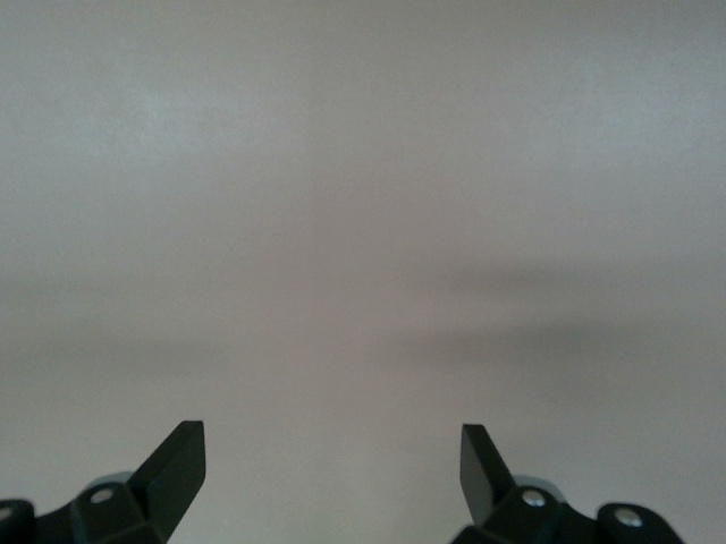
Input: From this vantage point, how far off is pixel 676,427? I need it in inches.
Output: 21.7 in.
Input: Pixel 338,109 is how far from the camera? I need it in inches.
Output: 18.3 in.
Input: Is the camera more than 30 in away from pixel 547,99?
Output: No.
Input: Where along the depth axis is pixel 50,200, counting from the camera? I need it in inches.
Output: 18.8 in.
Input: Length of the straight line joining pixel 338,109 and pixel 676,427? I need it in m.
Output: 0.570 m.
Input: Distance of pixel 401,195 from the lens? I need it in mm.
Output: 485 mm.
